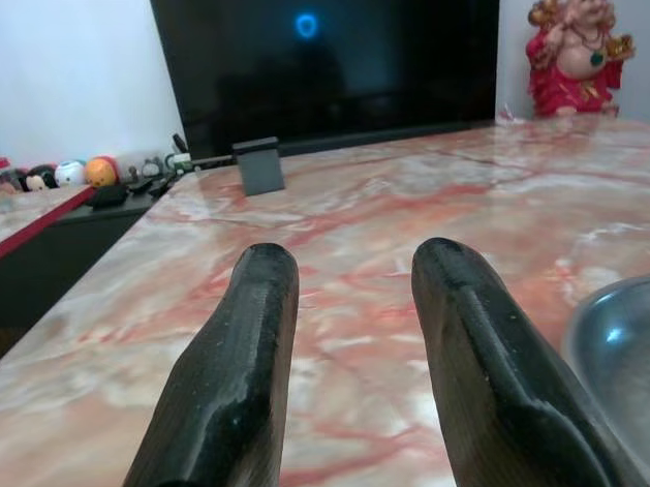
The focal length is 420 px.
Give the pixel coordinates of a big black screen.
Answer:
(326,64)

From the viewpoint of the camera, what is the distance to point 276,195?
62.6 cm

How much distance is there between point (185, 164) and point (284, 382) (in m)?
1.51

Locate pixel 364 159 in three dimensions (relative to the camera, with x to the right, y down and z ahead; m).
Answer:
(0.071, -0.149, 0.746)

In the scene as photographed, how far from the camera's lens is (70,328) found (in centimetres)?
36.6

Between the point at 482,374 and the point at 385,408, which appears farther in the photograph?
the point at 385,408

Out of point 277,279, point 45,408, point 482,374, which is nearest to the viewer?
point 482,374

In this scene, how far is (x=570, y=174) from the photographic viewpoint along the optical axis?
0.54 m

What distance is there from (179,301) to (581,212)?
0.41m

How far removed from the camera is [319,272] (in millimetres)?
388

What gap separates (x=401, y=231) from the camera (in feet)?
1.46

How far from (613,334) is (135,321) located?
351 mm

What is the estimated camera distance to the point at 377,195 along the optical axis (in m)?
0.56

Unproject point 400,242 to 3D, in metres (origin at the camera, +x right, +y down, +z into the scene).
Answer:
(0.076, -0.001, 0.421)

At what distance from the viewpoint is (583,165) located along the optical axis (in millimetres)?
559

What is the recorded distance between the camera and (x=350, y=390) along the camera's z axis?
253 millimetres

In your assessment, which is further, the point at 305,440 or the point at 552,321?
the point at 552,321

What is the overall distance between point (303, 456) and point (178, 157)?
140.0cm
